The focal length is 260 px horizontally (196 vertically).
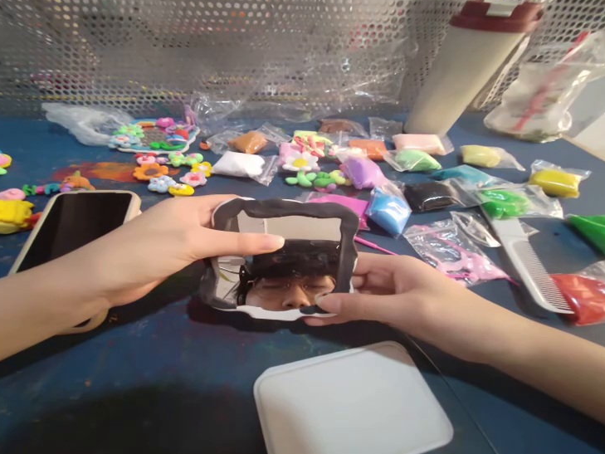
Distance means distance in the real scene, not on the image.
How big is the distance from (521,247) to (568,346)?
14.5 centimetres

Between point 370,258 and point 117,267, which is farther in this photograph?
point 370,258

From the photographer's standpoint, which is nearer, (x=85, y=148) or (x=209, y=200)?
(x=209, y=200)

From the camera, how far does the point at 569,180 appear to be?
0.349 metres

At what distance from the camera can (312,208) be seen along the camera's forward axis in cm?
18.2

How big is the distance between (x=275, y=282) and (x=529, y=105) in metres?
0.513

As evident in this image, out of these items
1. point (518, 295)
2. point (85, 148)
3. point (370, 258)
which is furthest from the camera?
point (85, 148)

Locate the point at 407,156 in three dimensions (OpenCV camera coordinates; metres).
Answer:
(0.133, -0.120, 0.349)

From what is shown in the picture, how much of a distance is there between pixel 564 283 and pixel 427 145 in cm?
26.6

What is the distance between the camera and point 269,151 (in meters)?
0.374

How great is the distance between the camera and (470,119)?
1.664ft

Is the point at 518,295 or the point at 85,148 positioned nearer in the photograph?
the point at 518,295

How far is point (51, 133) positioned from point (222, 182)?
0.311 metres

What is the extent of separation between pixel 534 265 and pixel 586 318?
59 millimetres

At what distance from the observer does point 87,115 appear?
34.9cm

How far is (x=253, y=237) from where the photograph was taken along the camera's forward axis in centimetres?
16.4

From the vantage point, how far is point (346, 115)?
0.462 meters

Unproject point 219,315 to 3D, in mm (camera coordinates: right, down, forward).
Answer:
(-64, 90, 197)

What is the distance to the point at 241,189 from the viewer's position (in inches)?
12.18

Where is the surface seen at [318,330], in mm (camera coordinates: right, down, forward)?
(11, 102, 198)

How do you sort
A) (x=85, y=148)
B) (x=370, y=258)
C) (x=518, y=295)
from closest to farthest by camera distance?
(x=370, y=258) → (x=518, y=295) → (x=85, y=148)

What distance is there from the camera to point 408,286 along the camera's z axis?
0.164 metres

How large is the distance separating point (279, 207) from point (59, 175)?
31.1 centimetres
